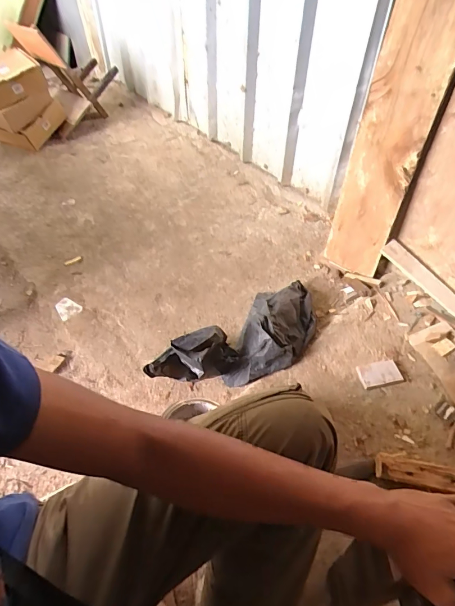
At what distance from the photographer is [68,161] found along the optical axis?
1692 millimetres

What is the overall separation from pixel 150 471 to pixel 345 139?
1.230 metres

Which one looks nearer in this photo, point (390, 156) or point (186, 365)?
point (186, 365)

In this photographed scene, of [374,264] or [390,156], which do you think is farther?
[374,264]

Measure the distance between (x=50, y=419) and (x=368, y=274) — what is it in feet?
3.438

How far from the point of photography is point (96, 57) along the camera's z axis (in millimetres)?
2127

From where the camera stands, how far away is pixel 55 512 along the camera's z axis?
433 millimetres

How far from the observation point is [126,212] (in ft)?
4.893

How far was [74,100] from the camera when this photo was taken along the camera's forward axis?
194.5 cm

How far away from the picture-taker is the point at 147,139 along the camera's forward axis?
1888 millimetres

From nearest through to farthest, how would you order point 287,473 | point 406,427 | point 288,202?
point 287,473, point 406,427, point 288,202

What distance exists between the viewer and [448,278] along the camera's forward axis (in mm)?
1061

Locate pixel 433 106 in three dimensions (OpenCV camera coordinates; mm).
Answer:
(490, -466, 896)

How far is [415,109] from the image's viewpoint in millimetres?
916

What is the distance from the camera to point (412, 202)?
1083 millimetres

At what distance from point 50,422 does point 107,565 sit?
0.582ft

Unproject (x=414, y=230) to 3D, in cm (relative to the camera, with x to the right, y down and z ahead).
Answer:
(54.7, -21.3, 110.5)

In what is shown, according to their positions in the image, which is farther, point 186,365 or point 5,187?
point 5,187

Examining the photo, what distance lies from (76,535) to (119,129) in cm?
201.2

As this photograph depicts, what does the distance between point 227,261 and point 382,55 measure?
710 millimetres

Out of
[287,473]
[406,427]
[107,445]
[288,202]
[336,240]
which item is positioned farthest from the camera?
[288,202]

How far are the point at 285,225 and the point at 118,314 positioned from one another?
2.244 feet

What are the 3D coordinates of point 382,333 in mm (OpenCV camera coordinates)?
(423, 82, 1032)
